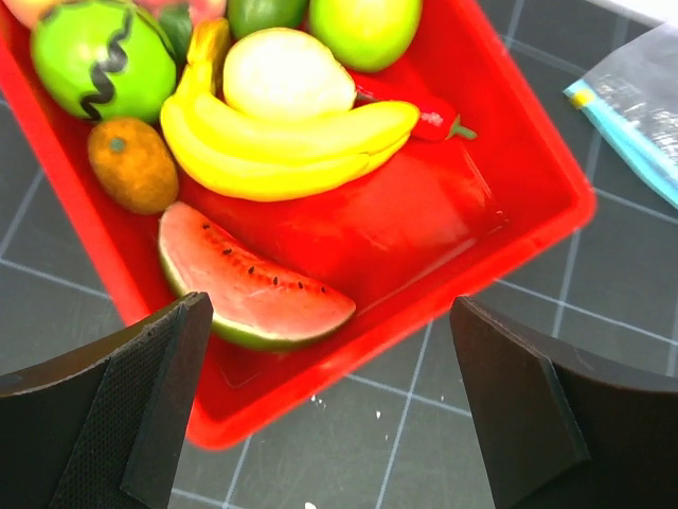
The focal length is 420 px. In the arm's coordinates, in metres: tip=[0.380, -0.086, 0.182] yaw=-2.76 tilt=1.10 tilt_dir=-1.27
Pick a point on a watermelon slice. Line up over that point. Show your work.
Watermelon slice: pixel (269, 308)
Spot straight below the gripper: (303, 325)
Gap right in the image ≈ -0.022 m
Gap up in the image ≈ 0.011 m
Image right, in the arm's axes = (cos(yaw), sin(yaw)) = (cos(-2.76), sin(-2.76)) = (-0.928, -0.372)
Image up, in the arm's axes = (-sin(yaw), cos(yaw)) = (0.372, -0.928)
Move = gap right × image right + gap up × image up = -0.022 × (-0.928, -0.372) + 0.011 × (0.372, -0.928) = (0.025, -0.002) m
Target = tip + move = (0.380, -0.086) + (0.025, -0.002) = (0.405, -0.088) m
Distance to move = √(0.025² + (-0.002)²) = 0.025 m
Lined up before the move (within 0.02 m)? 0.025 ≥ 0.02, so no
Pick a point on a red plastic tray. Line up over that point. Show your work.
Red plastic tray: pixel (420, 233)
Spot straight below the gripper: (303, 325)
Gap right in the image ≈ 0.094 m
Gap up in the image ≈ 0.072 m
Image right, in the arm's axes = (cos(yaw), sin(yaw)) = (cos(-2.76), sin(-2.76)) = (-0.928, -0.372)
Image up, in the arm's axes = (-sin(yaw), cos(yaw)) = (0.372, -0.928)
Move = gap right × image right + gap up × image up = 0.094 × (-0.928, -0.372) + 0.072 × (0.372, -0.928) = (-0.060, -0.102) m
Target = tip + move = (0.380, -0.086) + (-0.060, -0.102) = (0.320, -0.188) m
Distance to move = √((-0.060)² + (-0.102)²) = 0.118 m
Lined up before the move (within 0.02 m)? 0.118 ≥ 0.02, so no
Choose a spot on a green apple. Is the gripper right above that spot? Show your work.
Green apple: pixel (368, 34)
Spot straight below the gripper: (303, 325)
Gap right in the image ≈ 0.039 m
Gap up in the image ≈ 0.194 m
Image right, in the arm's axes = (cos(yaw), sin(yaw)) = (cos(-2.76), sin(-2.76)) = (-0.928, -0.372)
Image up, in the arm's axes = (-sin(yaw), cos(yaw)) = (0.372, -0.928)
Move = gap right × image right + gap up × image up = 0.039 × (-0.928, -0.372) + 0.194 × (0.372, -0.928) = (0.036, -0.195) m
Target = tip + move = (0.380, -0.086) + (0.036, -0.195) = (0.416, -0.281) m
Distance to move = √(0.036² + (-0.195)²) = 0.198 m
Lined up (within 0.02 m)? 0.198 ≥ 0.02, so no
